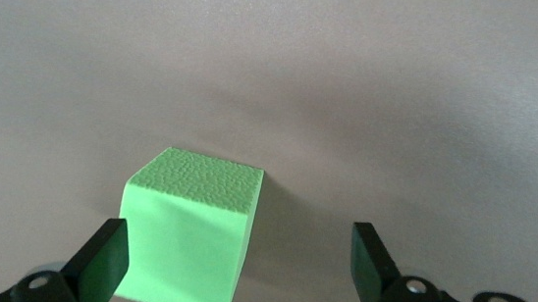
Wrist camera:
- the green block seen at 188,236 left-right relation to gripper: Left.
